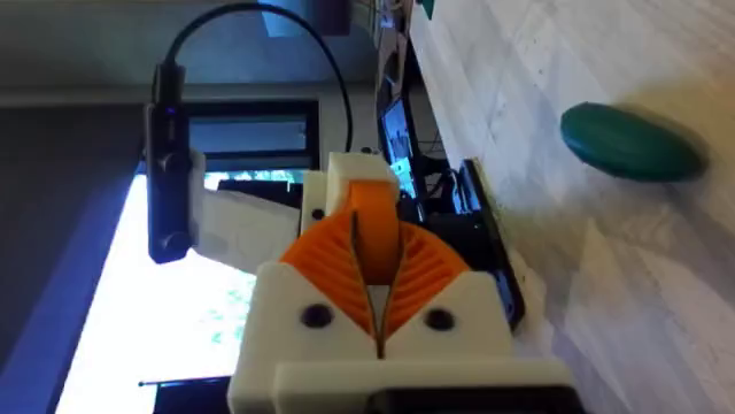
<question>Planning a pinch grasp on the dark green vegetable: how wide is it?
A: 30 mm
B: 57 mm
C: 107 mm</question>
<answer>A: 30 mm</answer>
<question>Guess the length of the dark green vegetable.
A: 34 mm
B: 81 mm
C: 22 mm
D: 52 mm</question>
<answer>B: 81 mm</answer>
